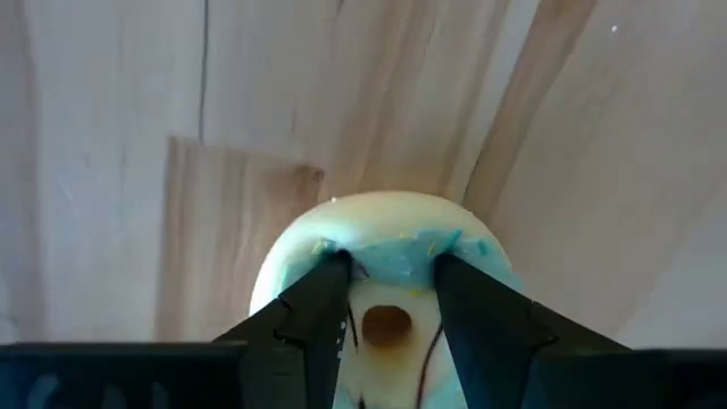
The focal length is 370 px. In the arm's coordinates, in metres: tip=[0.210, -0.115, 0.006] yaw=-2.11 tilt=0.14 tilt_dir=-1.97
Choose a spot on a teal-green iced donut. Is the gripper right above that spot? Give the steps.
Teal-green iced donut: pixel (386, 228)
Spot straight below the gripper: (400, 272)
Gap right in the picture ≈ -0.006 m
Gap up in the picture ≈ 0.017 m
Picture right, in the arm's axes = (cos(yaw), sin(yaw)) = (cos(-2.11), sin(-2.11)) = (-0.513, -0.858)
Picture up, in the arm's axes = (-sin(yaw), cos(yaw)) = (0.858, -0.513)
Move = gap right · picture right + gap up · picture up = -0.006 · (-0.513, -0.858) + 0.017 · (0.858, -0.513) = (0.018, -0.004) m
Target = tip + move = (0.210, -0.115) + (0.018, -0.004) = (0.228, -0.119) m
Distance to move = √(0.018² + (-0.004)²) = 0.018 m
Lined up (within 0.02 m)? 0.018 < 0.02, so yes
